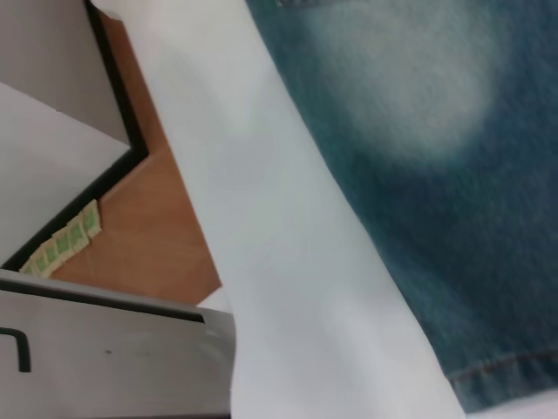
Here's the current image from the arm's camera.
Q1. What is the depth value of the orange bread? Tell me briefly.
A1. I can't see the orange bread here.

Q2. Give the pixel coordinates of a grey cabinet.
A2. (105, 348)

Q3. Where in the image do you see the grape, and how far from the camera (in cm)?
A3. I'd need a view that shows the grape, and this one doesn't.

